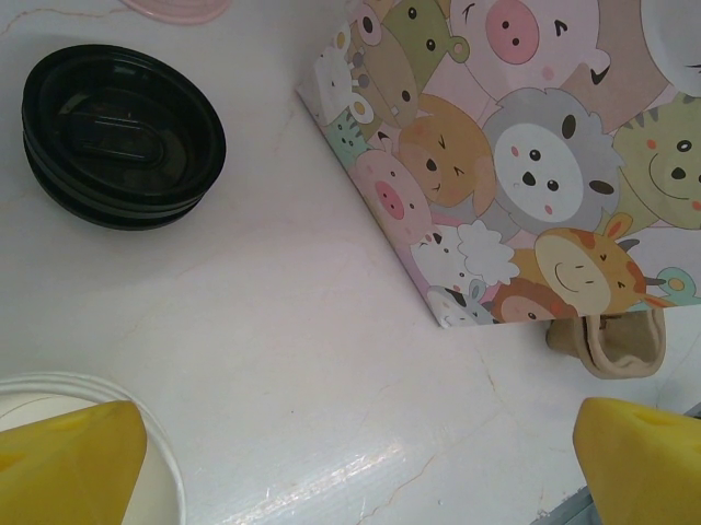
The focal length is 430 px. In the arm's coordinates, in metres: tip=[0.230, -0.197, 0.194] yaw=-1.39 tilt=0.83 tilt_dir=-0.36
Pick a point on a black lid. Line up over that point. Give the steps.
Black lid: at (125, 142)
Going straight down, the gripper lands at: (205, 387)
Error right in the image ≈ -0.054 m
Error up in the image ≈ 0.125 m
Image right, in the arm's axes = (cos(yaw), sin(yaw)) = (cos(-1.39), sin(-1.39)) = (0.180, -0.984)
Image up, in the arm's axes = (-sin(yaw), cos(yaw)) = (0.984, 0.180)
Move = error right * image right + error up * image up = -0.054 * (0.180, -0.984) + 0.125 * (0.984, 0.180) = (0.113, 0.076) m
Goal = tip + move = (0.230, -0.197) + (0.113, 0.076) = (0.343, -0.121) m
Distance to move = sqrt(0.113^2 + 0.076^2) = 0.136 m
Already lined up (within 0.02 m)? 0.136 >= 0.02, so no
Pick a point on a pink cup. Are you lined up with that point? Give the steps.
Pink cup: at (193, 15)
Going straight down, the gripper lands at: (205, 387)
Error right in the image ≈ -0.025 m
Error up in the image ≈ 0.234 m
Image right, in the arm's axes = (cos(yaw), sin(yaw)) = (cos(-1.39), sin(-1.39)) = (0.180, -0.984)
Image up, in the arm's axes = (-sin(yaw), cos(yaw)) = (0.984, 0.180)
Move = error right * image right + error up * image up = -0.025 * (0.180, -0.984) + 0.234 * (0.984, 0.180) = (0.226, 0.067) m
Goal = tip + move = (0.230, -0.197) + (0.226, 0.067) = (0.456, -0.130) m
Distance to move = sqrt(0.226^2 + 0.067^2) = 0.236 m
Lined up (within 0.02 m)? 0.236 >= 0.02, so no
